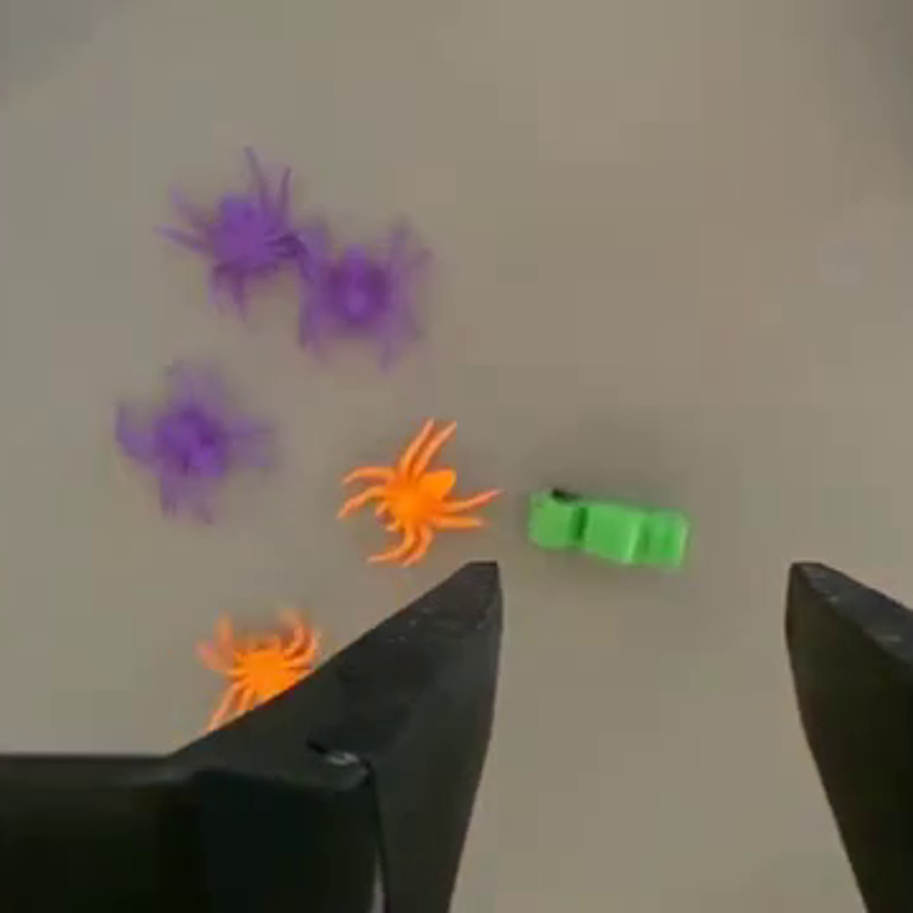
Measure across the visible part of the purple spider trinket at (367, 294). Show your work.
Real size ~ 2.2 cm
Opposite edges: (306, 292), (412, 296)
Size in the image = sqrt((412 - 306)**2 + (296 - 292)**2) = 106 px
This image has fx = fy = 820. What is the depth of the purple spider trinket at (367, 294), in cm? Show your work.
Depth = focal length * real size / size in the image = 820 * 2.2 / 106 = 17.0 cm
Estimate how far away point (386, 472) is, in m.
0.175
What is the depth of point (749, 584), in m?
0.190
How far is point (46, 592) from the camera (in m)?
0.168
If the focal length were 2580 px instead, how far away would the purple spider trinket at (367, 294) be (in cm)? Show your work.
Depth = focal length * real size / size in the image = 2580 * 2.2 / 106 = 53.5 cm
